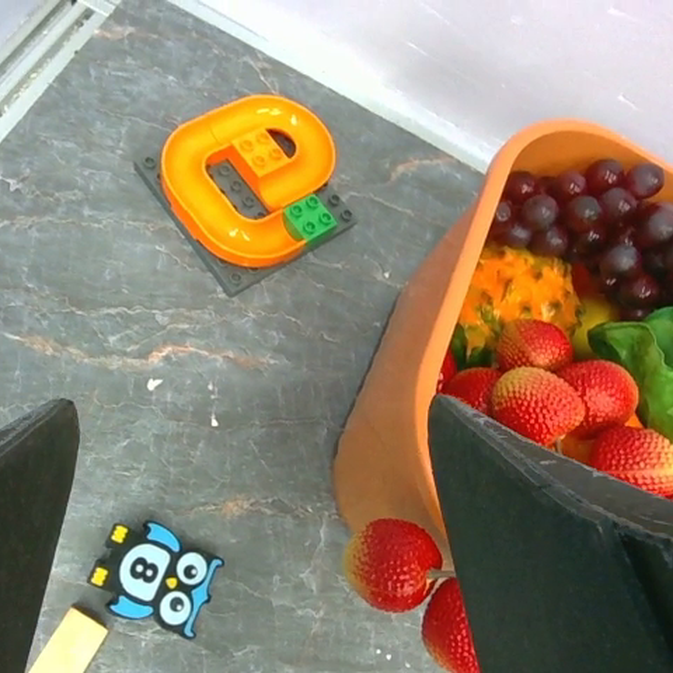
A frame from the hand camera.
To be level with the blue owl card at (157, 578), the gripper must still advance 3.4 cm.
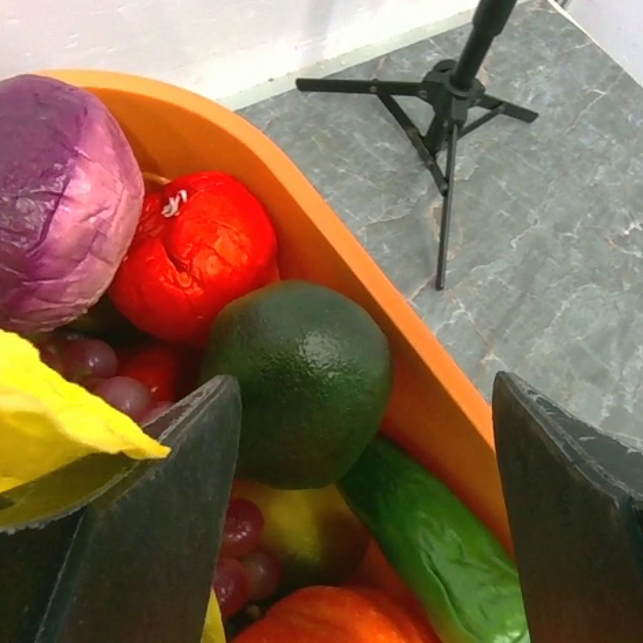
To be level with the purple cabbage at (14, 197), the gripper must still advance 3.0 cm.
